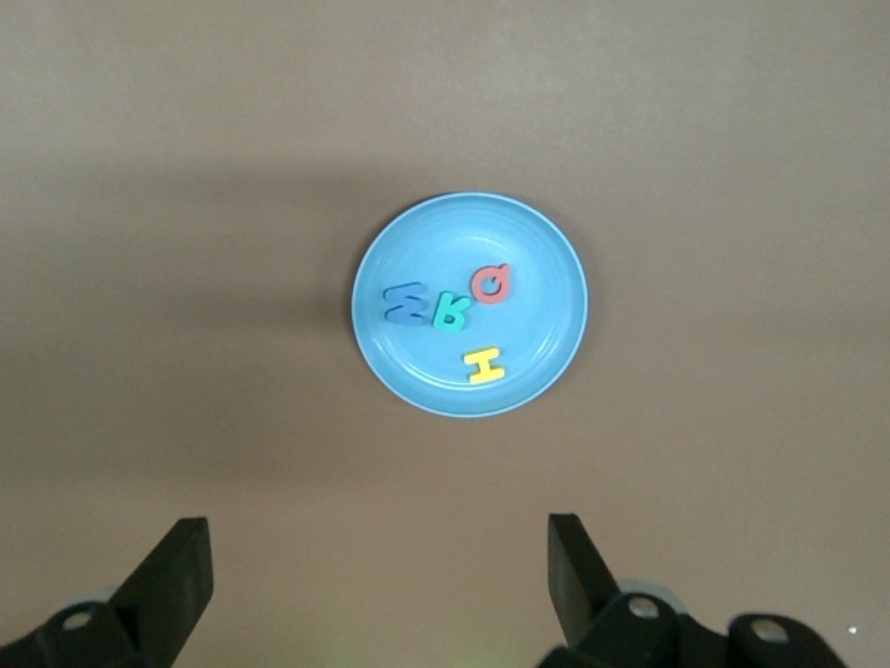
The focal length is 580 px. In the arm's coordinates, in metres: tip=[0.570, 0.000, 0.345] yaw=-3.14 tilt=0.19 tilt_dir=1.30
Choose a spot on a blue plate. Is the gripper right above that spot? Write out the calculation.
Blue plate: at (469, 290)
Where the gripper would land: (422, 265)
Gap right in the picture ≈ 0.040 m
Gap up in the picture ≈ -0.021 m
Picture right, in the arm's axes = (cos(yaw), sin(yaw)) = (cos(-3.14), sin(-3.14)) = (-1.000, -0.002)
Picture up, in the arm's axes = (-sin(yaw), cos(yaw)) = (0.002, -1.000)
Move = gap right × picture right + gap up × picture up = 0.040 × (-1.000, -0.002) + (-0.021) × (0.002, -1.000) = (-0.040, 0.021) m
New position = tip + move = (0.570, 0.000) + (-0.040, 0.021) = (0.530, 0.021) m
Distance to move = √((-0.040)² + 0.021²) = 0.045 m
Lined up (within 0.02 m)? 0.045 ≥ 0.02, so no
